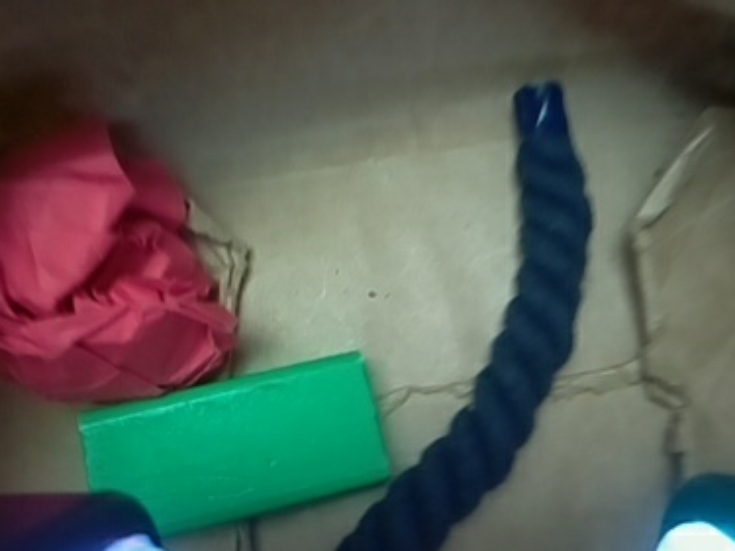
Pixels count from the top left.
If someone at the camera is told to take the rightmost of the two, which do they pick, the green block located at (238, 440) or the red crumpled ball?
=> the green block
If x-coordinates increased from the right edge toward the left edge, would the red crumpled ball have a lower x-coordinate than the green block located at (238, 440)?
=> no
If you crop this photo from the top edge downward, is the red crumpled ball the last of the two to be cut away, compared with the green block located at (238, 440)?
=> no
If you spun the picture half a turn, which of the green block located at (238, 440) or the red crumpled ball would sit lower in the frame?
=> the red crumpled ball
